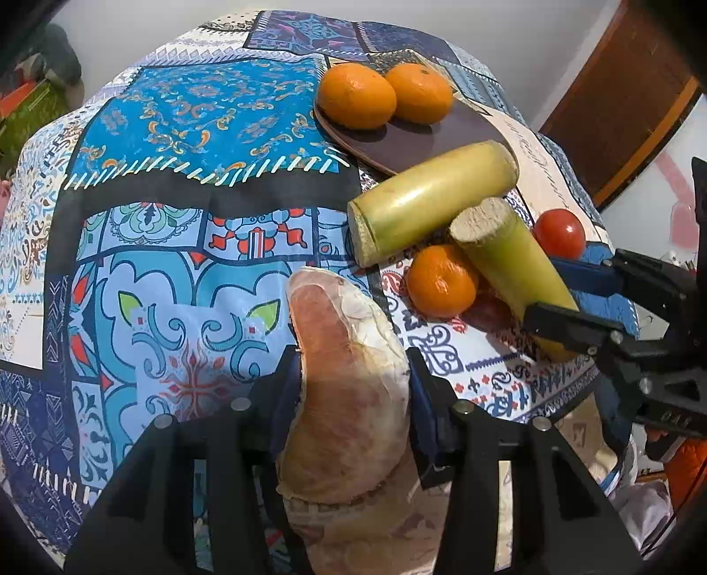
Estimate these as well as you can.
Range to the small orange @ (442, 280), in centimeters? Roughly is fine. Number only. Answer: 12
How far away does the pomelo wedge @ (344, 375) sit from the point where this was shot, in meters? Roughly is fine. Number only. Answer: 0.10
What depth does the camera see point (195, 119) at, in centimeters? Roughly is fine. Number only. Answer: 16
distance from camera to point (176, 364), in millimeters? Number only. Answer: 90
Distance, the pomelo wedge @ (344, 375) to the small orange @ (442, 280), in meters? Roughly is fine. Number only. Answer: 0.06
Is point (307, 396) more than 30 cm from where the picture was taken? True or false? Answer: False
